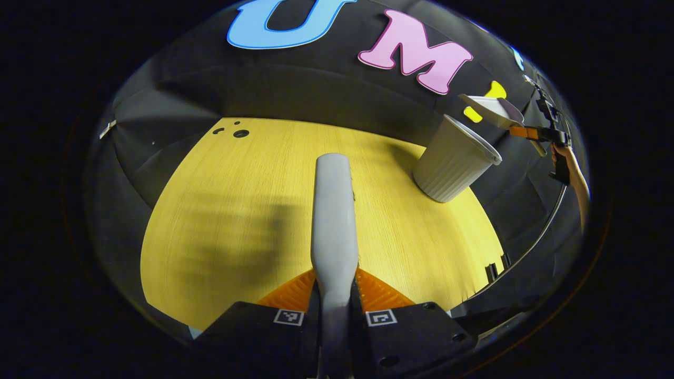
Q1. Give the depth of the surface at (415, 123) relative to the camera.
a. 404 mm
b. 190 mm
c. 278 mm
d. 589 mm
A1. d

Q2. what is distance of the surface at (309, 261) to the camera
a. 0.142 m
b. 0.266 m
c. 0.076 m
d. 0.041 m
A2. b

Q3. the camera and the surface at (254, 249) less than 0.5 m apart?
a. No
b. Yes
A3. b

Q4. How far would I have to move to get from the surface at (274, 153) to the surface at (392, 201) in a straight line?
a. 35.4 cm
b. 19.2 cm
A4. a

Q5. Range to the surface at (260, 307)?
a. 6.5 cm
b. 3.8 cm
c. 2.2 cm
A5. a

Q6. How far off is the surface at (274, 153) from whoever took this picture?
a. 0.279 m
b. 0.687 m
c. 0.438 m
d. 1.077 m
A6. c

